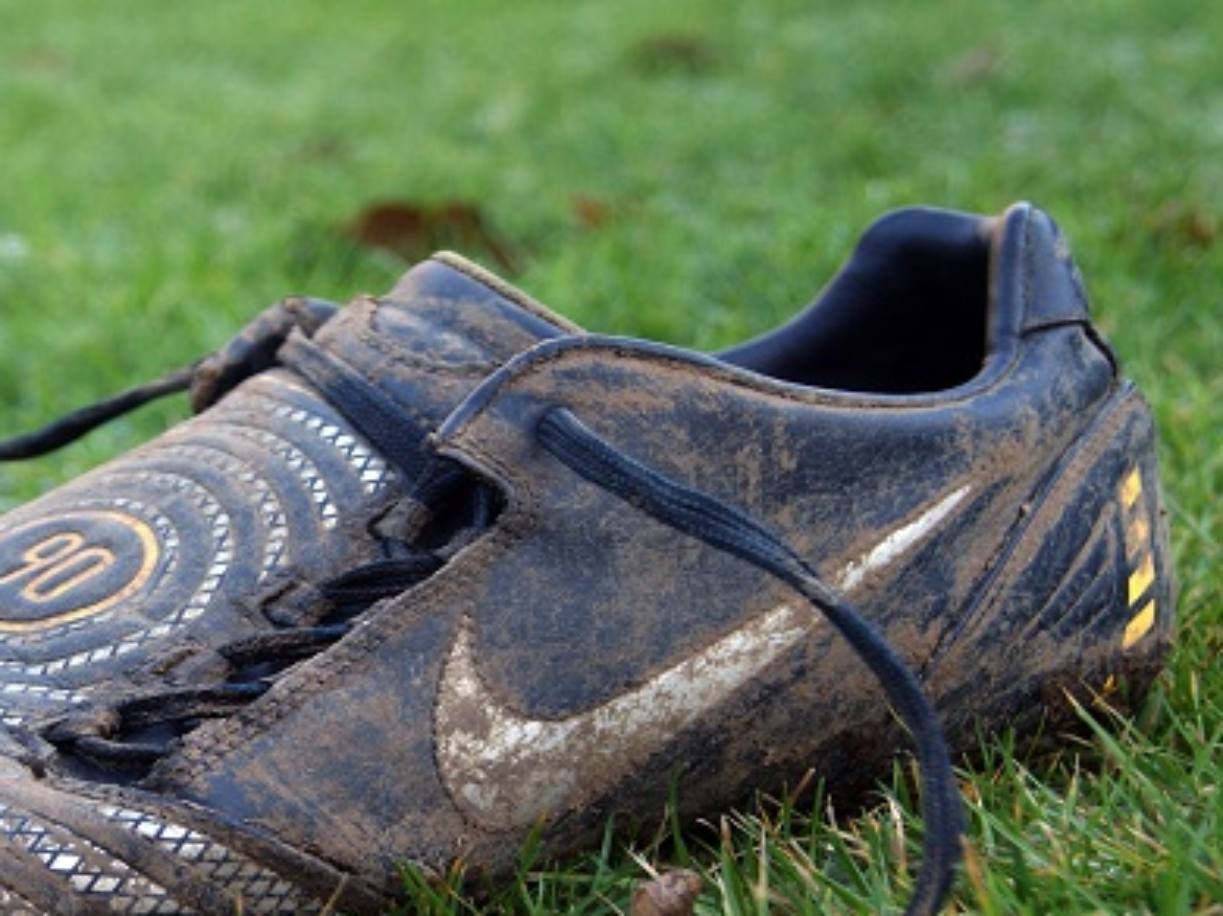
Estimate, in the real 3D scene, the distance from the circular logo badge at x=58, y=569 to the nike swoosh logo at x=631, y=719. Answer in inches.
3.4
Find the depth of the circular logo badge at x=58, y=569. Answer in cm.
47.4
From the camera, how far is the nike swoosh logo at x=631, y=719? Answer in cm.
45.8
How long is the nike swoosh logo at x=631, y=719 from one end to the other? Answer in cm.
8.3
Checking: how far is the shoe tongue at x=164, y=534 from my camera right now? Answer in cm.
47.2
